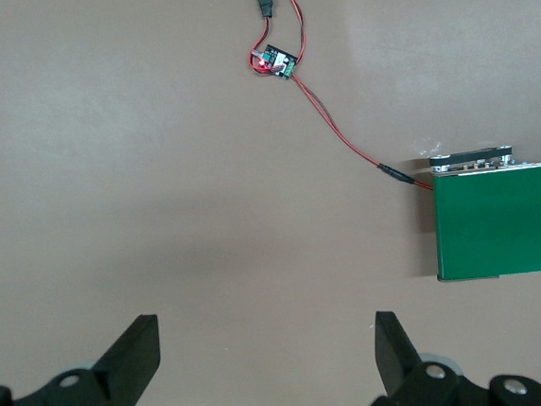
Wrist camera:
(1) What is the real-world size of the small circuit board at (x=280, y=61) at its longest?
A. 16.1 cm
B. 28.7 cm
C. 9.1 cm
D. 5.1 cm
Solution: D
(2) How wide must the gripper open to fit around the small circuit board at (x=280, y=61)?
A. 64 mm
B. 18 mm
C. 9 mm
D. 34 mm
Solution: D
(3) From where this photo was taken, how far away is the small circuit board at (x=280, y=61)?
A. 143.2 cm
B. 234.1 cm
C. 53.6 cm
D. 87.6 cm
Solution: C
